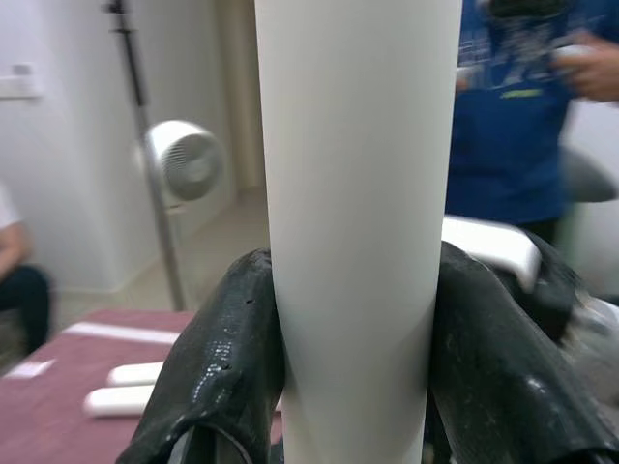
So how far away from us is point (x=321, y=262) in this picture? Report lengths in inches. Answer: 2.6
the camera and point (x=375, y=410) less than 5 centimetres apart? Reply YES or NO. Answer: NO.
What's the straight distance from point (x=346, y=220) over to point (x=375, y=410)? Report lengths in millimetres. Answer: 38
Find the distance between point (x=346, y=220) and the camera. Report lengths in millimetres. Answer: 63
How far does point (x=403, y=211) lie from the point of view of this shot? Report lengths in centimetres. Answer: 6.3
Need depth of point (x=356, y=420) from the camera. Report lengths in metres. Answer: 0.074
